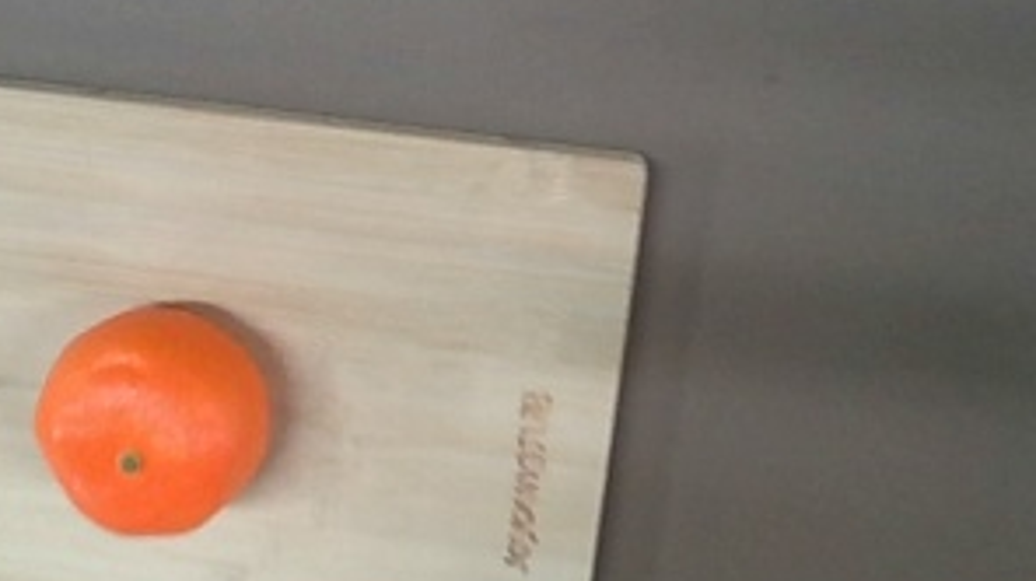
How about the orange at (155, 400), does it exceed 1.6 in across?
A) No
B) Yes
B
